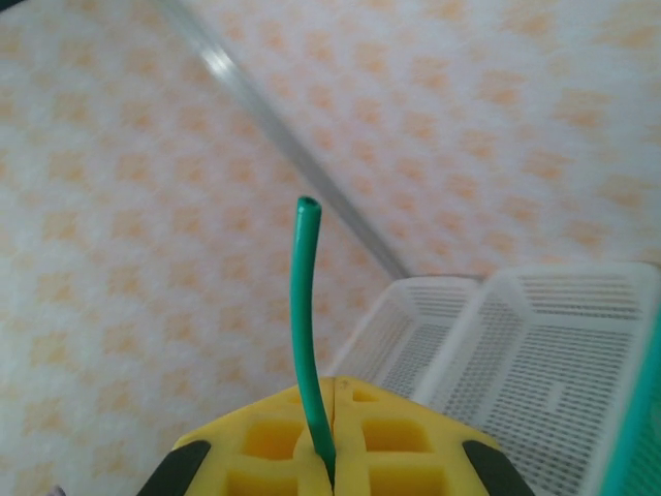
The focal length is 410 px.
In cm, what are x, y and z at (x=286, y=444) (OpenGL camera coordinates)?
(-0.9, -3.6, -7.3)

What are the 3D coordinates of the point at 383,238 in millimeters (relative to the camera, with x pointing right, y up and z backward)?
(110, 14, -908)

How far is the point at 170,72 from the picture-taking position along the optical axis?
2.398ft

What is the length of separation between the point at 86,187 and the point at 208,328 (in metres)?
0.31

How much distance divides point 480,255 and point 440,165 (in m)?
0.21

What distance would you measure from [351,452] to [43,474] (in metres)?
0.74

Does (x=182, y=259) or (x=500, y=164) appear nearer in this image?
(x=500, y=164)

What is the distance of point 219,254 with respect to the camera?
0.75 meters

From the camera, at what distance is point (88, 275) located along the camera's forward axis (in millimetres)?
636

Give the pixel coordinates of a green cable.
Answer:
(305, 311)

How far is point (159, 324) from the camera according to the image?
685mm

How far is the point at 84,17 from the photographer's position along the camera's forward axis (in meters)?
0.67

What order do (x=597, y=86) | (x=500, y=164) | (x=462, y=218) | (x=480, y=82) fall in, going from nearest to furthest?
(x=597, y=86) → (x=480, y=82) → (x=500, y=164) → (x=462, y=218)

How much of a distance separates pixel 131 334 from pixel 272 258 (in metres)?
0.28

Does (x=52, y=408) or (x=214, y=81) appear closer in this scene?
(x=52, y=408)

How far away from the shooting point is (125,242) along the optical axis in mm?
668

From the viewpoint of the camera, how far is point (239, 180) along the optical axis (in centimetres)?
78.0

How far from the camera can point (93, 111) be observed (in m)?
0.66
